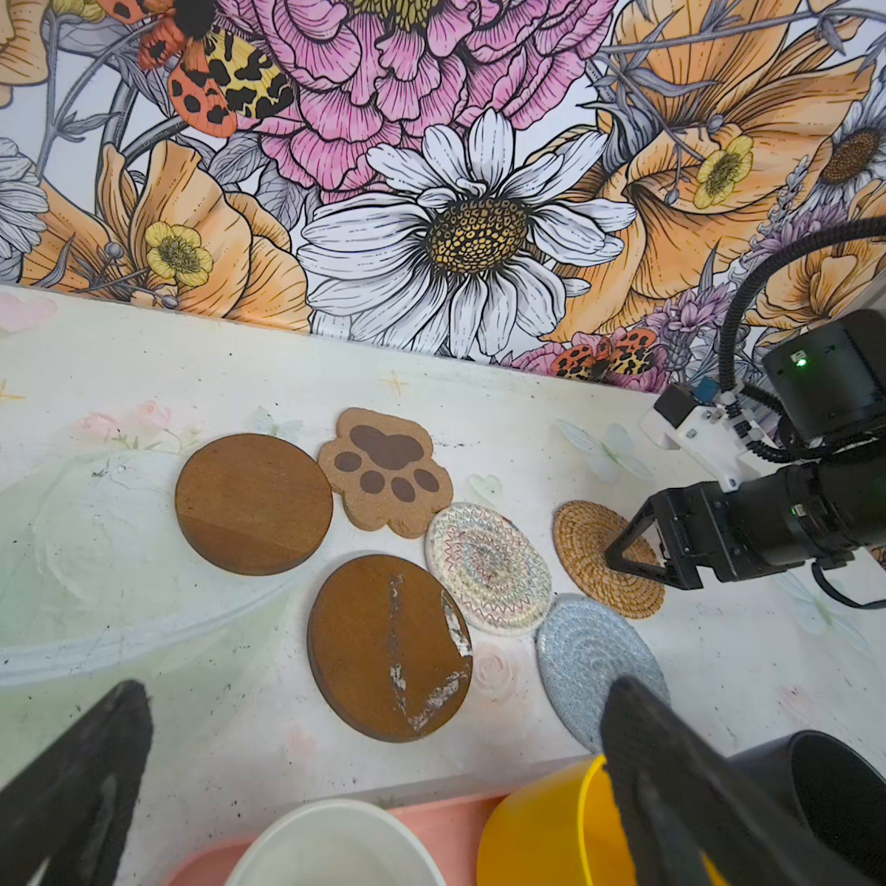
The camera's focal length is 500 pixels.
Prompt: Depth reading at the white cup at (333,844)? Answer in centimetres. No need to be exact. Format: JSON
Response: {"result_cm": 18}

Prompt: To grab the white cup at (333,844), do I steer left or right? Format: JSON
Response: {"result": "left"}

